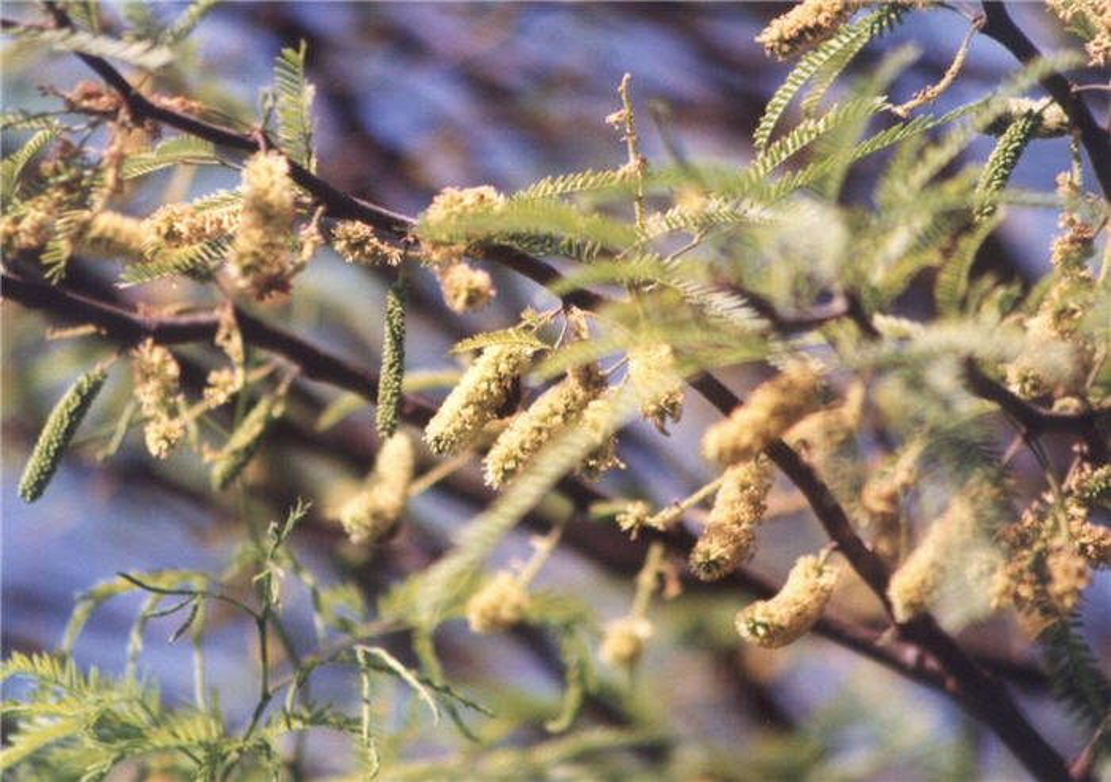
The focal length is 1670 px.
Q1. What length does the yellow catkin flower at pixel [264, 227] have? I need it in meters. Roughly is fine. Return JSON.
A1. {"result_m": 0.04}

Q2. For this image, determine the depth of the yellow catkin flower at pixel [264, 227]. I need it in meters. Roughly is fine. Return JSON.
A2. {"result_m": 0.41}

